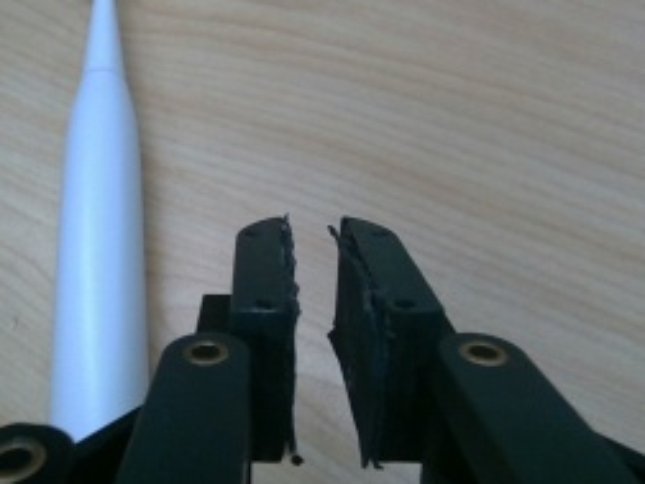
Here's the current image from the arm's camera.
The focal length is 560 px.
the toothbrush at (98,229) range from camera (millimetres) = 157
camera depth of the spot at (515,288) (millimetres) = 170
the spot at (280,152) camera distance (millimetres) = 190
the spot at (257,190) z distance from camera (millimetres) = 183
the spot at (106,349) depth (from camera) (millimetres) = 146
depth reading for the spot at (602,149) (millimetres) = 192
